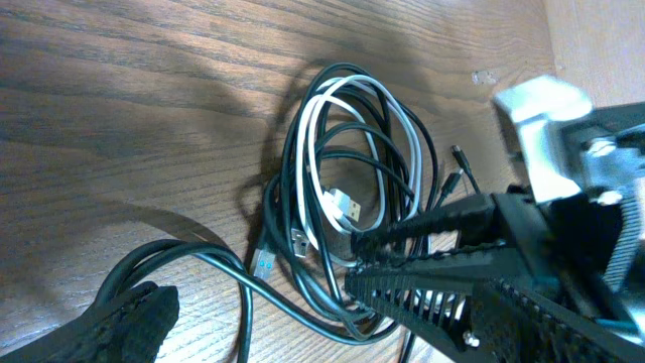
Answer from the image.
Q1. How far is the spot at (423,143) to the spot at (548,272) (mm)? Format: JSON
A1. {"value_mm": 176}

Q2. How far would I have to move to get from the spot at (355,31) to the spot at (452,99) in a straight line (mm)? Format: JSON
A2. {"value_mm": 152}

Q3. What's the 3D distance the spot at (9,254) to the spot at (564,235) (mm)? Format: JSON
A3. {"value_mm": 212}

Q4. What's the camera's distance to the spot at (423,143) (mm)? Format: JSON
A4. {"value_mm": 290}

Q5. Check if the spot at (355,31) is closer to camera than the spot at (9,254). Format: JSON
A5. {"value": false}

Q6. Please tell me the depth of the spot at (360,279) as seen from the camera. I need it in mm. Format: JSON
A6. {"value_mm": 160}

Q7. the spot at (548,272) vs the spot at (452,99), which is further away
Format: JSON
A7. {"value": "spot at (452,99)"}

Q8. Checking: how far is the spot at (564,235) from my camera right now (mm)? Format: JSON
A8. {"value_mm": 146}

